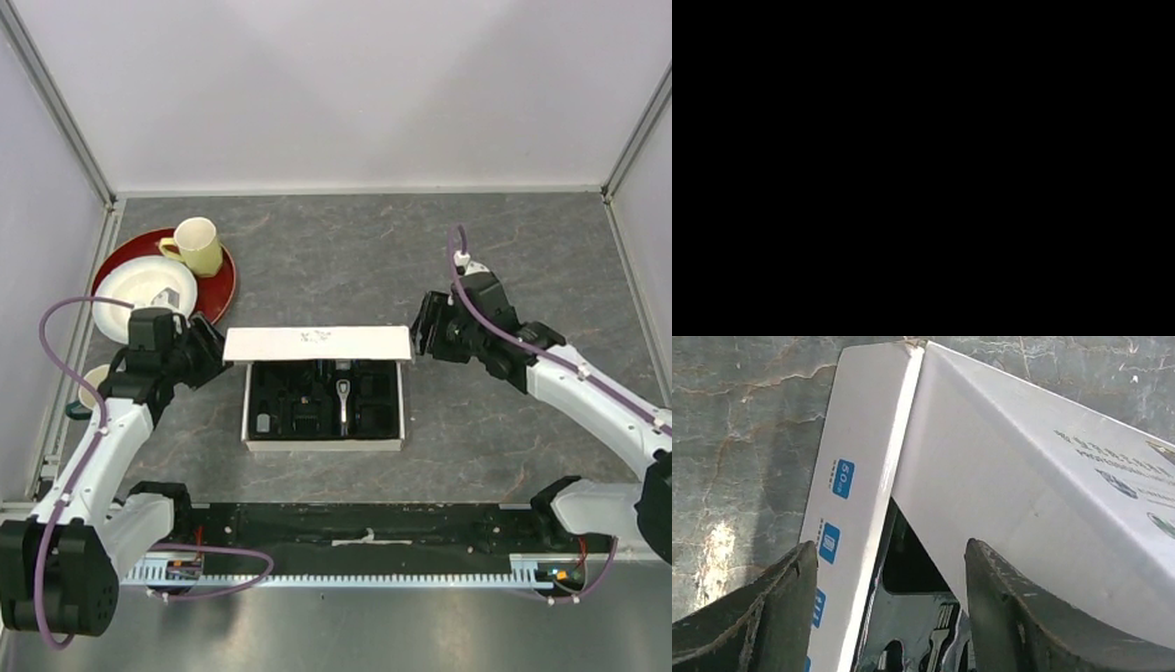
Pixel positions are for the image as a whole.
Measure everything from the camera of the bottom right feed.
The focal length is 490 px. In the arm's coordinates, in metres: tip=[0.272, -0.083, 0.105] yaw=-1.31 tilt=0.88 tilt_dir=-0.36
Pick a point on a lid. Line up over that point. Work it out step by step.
Lid: pixel (1050, 489)
Spot straight below the gripper: (773, 495)
Gap right in the image ≈ 0.030 m
Gap up in the image ≈ 0.021 m
Image right, in the arm's axes = (cos(yaw), sin(yaw)) = (cos(-1.31), sin(-1.31)) = (0.258, -0.966)
Image up, in the arm's axes = (-sin(yaw), cos(yaw)) = (0.966, 0.258)
Move = gap right · image right + gap up · image up = 0.030 · (0.258, -0.966) + 0.021 · (0.966, 0.258) = (0.028, -0.024) m
New position = tip + move = (0.272, -0.083) + (0.028, -0.024) = (0.300, -0.107) m
Length of the move = √(0.028² + (-0.024)²) = 0.037 m
Already lined up (within 0.02 m)? 0.037 ≥ 0.02, so no
